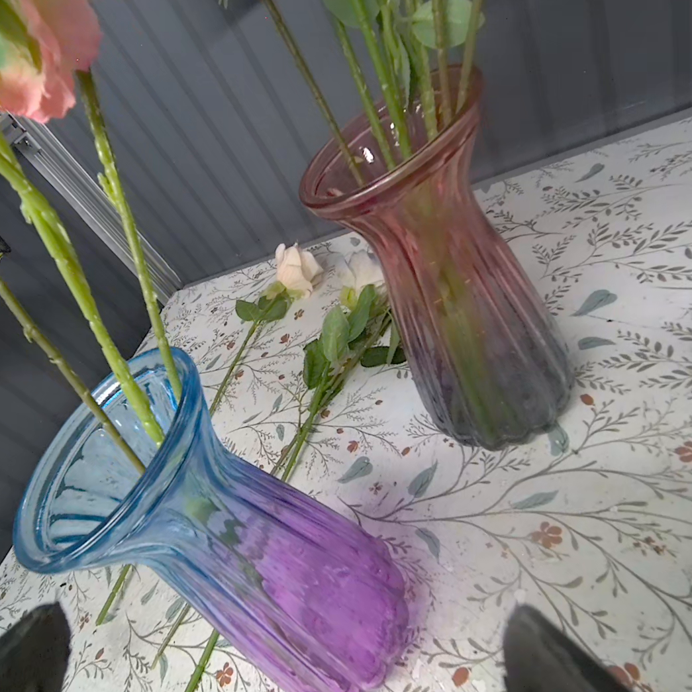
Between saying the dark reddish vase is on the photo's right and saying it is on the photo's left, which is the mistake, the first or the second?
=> the second
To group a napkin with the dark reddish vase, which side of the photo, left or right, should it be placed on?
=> right
